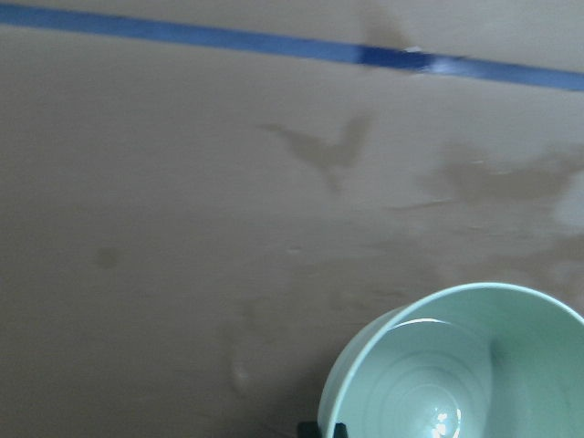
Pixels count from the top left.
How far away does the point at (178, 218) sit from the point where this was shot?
18.9 cm
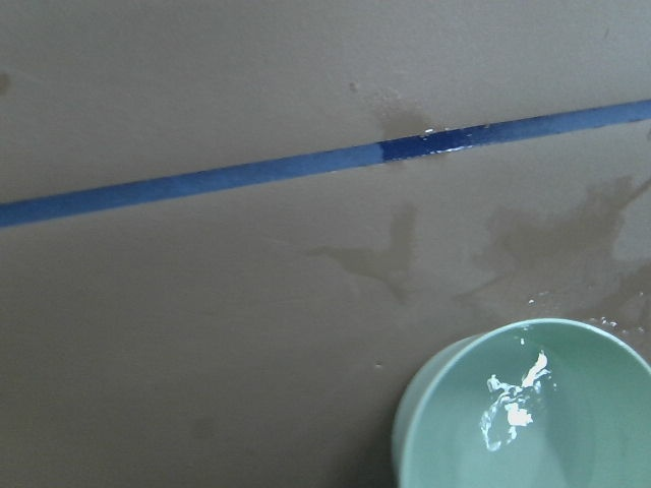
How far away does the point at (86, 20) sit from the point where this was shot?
20.0 cm
